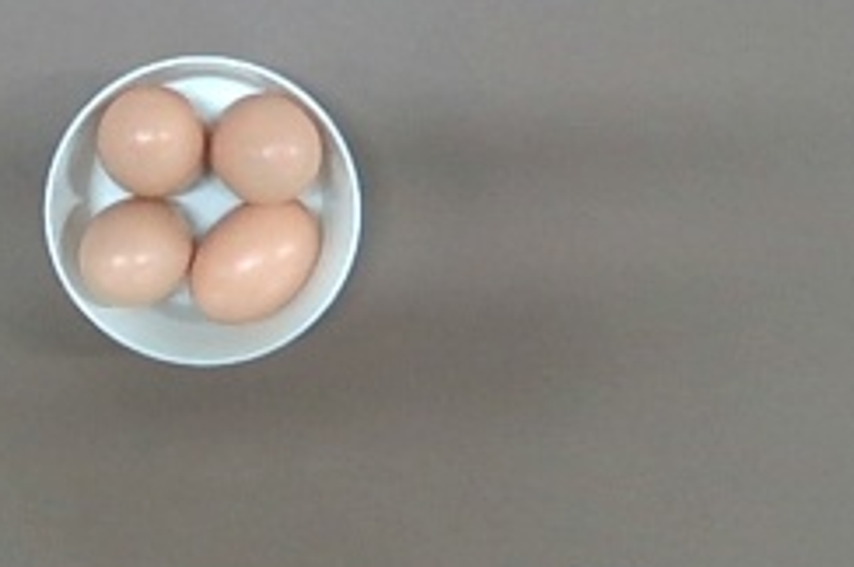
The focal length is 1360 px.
Looking at the picture, what's the actual width of the white bowl? Measure in cm. Number only.

12.0

Along the viewing direction, how far away is the white bowl? Measure in cm. Number only.

52.7

gripper aperture needed for the light-brown egg at (267, 152)? Measure in cm. Number only.

4.1

How far is the light-brown egg at (267, 152) from where the picture was taken? Measure in cm. Number only.

50.3

